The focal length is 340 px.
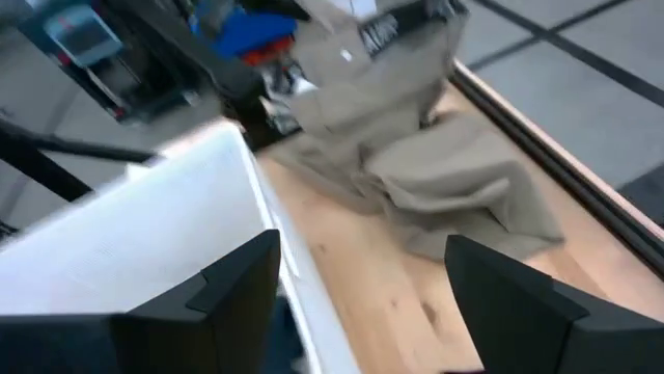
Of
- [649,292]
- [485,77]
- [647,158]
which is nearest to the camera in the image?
[649,292]

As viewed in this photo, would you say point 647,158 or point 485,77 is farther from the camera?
point 485,77

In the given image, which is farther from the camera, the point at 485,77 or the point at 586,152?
the point at 485,77

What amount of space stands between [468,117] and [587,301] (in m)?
0.424

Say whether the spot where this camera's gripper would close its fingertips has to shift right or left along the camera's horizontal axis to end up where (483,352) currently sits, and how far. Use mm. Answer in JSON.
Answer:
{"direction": "right", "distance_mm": 28}

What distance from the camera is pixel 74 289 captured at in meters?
0.422

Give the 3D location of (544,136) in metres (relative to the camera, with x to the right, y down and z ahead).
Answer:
(0.302, -0.075, 0.477)

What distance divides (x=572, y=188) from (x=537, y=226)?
0.082 m

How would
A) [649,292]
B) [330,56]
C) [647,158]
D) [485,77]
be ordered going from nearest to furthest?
[649,292], [330,56], [647,158], [485,77]

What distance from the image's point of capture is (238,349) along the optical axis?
7.2 cm

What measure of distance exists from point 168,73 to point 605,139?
104.46 inches

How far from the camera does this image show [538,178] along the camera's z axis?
44.7cm

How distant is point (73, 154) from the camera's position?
572 millimetres

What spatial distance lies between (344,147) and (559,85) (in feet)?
4.825

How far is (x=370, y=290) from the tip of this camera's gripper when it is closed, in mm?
340

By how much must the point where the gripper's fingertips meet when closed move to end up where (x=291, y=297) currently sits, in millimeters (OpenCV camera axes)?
(-37, 50, 104)

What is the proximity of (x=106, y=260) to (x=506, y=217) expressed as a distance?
1.610 feet

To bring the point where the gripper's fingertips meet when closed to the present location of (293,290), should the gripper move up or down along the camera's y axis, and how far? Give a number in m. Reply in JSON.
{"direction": "down", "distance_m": 0.047}

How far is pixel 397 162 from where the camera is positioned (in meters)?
0.429

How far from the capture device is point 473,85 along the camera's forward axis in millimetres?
579

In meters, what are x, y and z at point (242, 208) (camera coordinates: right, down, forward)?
(-0.117, 0.025, 0.434)

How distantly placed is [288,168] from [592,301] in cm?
57.2

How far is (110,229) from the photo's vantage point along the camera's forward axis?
0.389 meters

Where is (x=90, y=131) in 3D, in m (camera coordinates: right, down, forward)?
(-2.045, -0.486, 2.814)

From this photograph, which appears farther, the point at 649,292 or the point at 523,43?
the point at 523,43

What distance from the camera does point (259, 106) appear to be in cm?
62.1

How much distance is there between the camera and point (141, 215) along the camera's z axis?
393 mm
